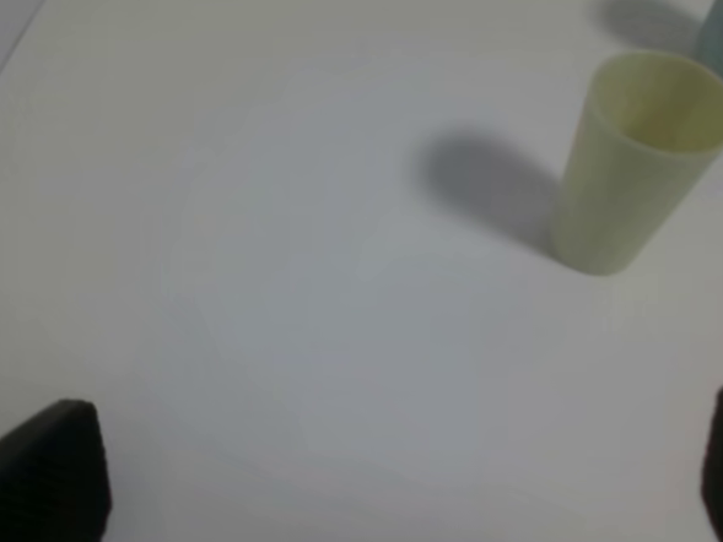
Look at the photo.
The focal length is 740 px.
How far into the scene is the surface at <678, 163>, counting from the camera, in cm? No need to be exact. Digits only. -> 30
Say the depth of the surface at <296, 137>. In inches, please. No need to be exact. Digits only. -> 17
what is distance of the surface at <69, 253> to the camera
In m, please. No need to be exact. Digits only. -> 0.37
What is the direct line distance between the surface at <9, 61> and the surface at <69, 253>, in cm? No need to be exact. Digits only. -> 17
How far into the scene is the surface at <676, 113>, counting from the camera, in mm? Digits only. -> 338
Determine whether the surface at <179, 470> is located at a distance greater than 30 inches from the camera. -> No
